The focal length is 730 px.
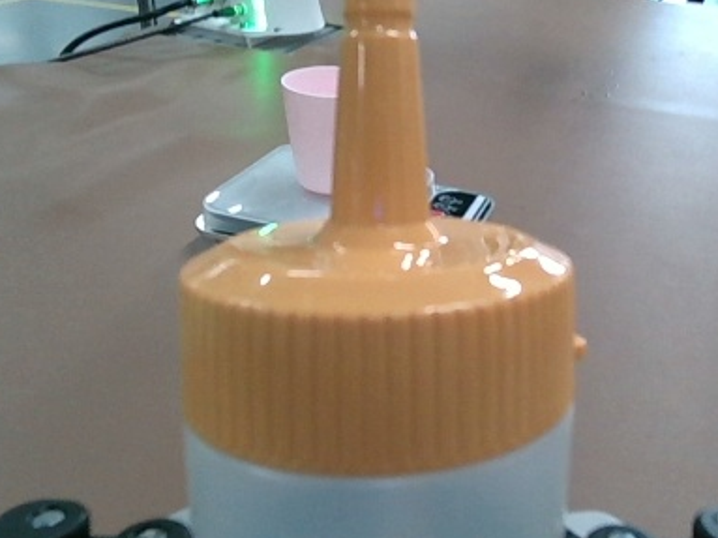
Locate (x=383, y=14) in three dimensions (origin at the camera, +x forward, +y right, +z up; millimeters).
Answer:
(95, 3, 34)

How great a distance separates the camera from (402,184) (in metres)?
0.097

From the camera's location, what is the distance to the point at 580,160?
2.356ft

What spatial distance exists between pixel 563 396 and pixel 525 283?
0.058 ft

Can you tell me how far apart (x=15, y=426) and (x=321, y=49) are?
77.0 cm

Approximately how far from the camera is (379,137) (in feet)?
0.315

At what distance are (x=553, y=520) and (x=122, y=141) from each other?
716mm

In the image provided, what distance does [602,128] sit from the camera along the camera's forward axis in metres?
0.800

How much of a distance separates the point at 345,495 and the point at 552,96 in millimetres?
886

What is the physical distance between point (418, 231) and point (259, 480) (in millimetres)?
37

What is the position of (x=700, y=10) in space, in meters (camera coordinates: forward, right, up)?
(1.414, 0.719, 0.546)

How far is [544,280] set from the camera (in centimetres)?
9.0

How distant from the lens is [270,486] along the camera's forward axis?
88 millimetres

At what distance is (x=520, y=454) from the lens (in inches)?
3.52

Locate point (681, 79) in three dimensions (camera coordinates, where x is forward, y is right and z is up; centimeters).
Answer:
(96.7, 45.9, 26.9)

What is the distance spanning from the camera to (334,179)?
0.331 ft

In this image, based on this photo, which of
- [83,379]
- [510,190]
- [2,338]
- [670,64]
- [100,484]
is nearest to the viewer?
[100,484]

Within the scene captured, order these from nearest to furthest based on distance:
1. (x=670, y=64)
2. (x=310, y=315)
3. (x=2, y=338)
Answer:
1. (x=310, y=315)
2. (x=2, y=338)
3. (x=670, y=64)

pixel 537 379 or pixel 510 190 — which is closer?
pixel 537 379

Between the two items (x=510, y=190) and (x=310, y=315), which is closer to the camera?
(x=310, y=315)

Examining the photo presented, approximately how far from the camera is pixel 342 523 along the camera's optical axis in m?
0.086

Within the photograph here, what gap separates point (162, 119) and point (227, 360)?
75.9 cm

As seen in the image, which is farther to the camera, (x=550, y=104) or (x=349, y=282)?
(x=550, y=104)
